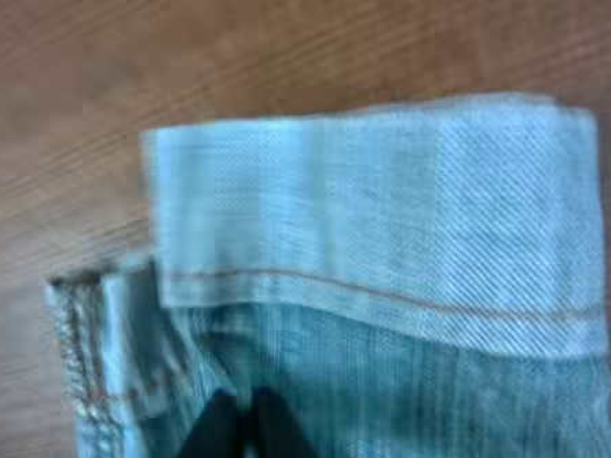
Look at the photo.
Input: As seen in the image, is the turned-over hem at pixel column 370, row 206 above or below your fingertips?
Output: above
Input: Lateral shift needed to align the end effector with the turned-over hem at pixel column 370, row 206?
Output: 2.0 cm right
